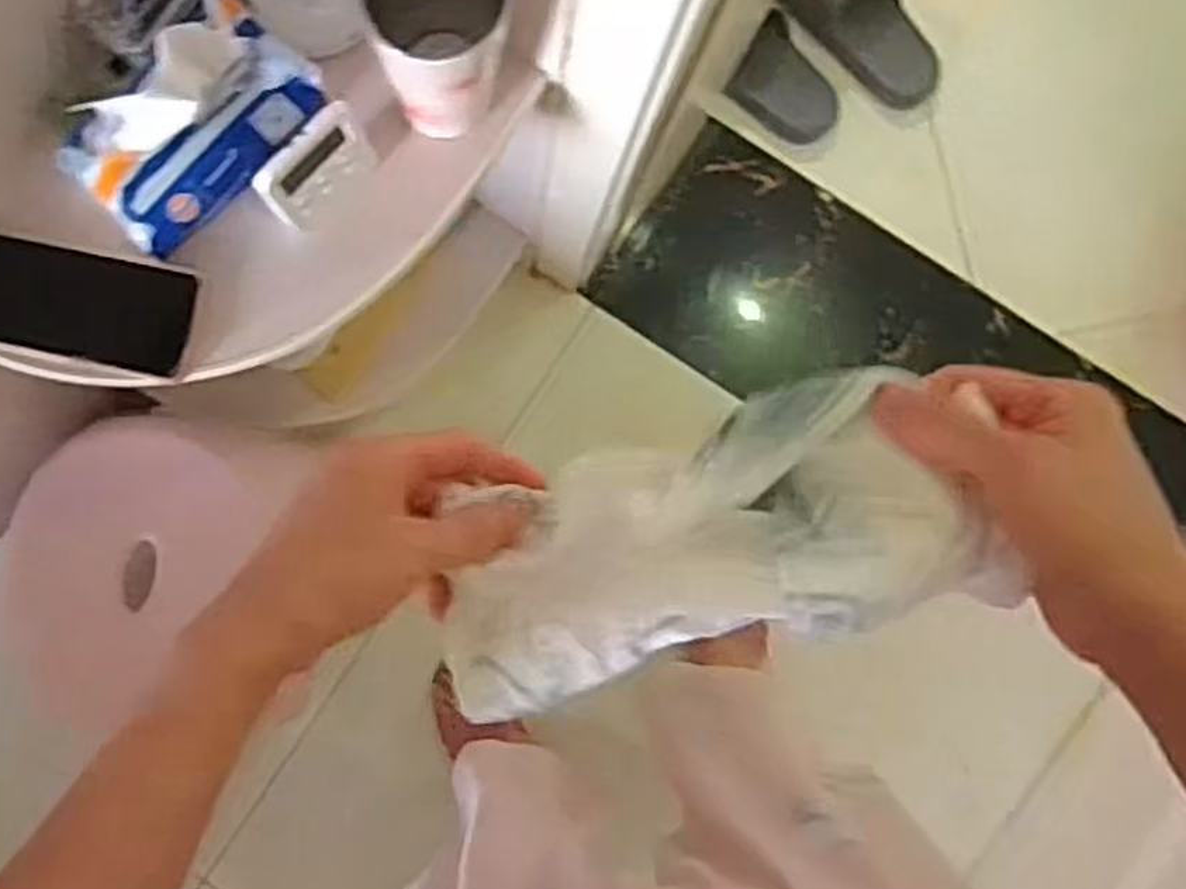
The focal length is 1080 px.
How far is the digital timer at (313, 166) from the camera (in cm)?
69.5
